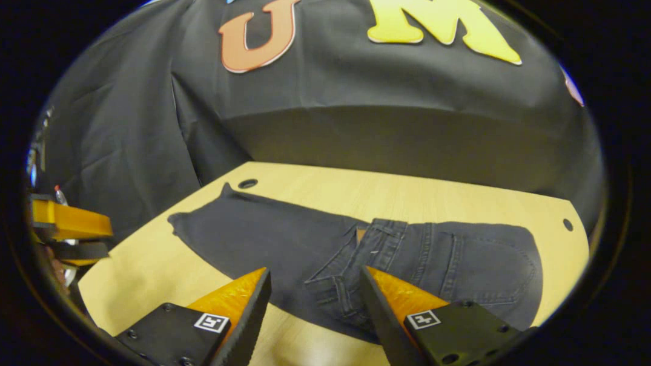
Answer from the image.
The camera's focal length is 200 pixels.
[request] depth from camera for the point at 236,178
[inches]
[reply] 20.7 in.
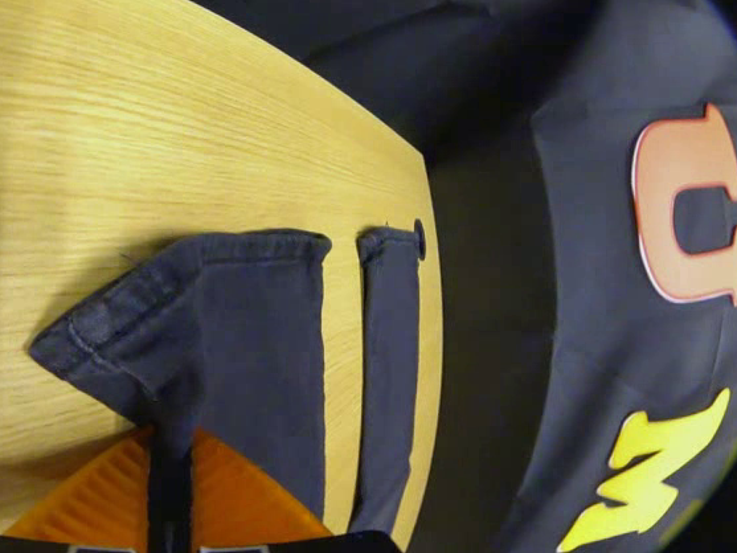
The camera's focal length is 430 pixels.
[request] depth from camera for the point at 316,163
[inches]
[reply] 11.1 in.
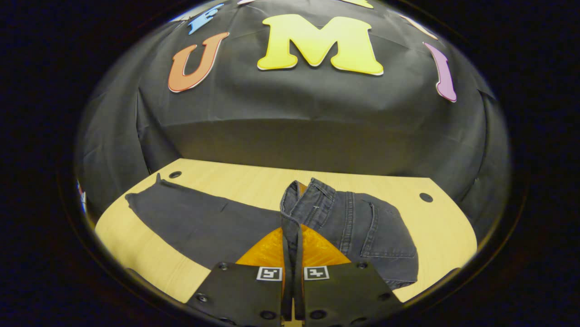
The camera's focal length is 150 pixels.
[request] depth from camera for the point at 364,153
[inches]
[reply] 17.7 in.
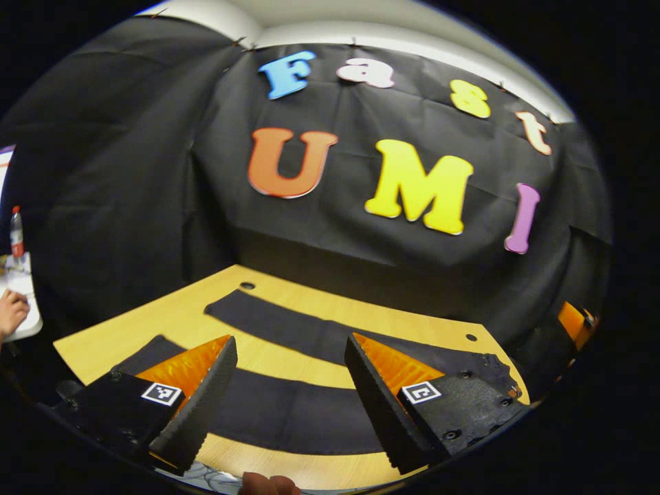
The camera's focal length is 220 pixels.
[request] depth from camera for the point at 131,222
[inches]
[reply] 22.9 in.
